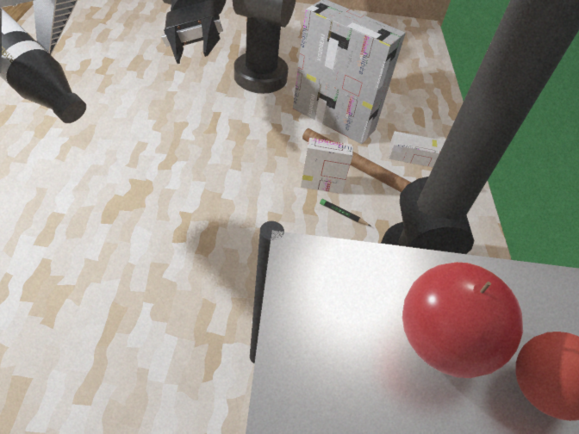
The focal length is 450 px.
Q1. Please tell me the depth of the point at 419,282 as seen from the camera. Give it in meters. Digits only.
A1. 0.315

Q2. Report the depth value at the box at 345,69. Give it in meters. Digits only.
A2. 0.824

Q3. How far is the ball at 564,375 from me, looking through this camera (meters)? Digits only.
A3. 0.283

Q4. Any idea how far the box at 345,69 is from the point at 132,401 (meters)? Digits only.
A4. 0.634

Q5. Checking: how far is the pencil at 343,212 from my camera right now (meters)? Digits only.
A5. 0.775

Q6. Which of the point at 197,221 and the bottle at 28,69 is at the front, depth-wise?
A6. bottle at 28,69

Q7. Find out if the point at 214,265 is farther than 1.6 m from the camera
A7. no

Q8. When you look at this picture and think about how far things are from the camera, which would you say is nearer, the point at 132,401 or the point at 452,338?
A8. point at 452,338

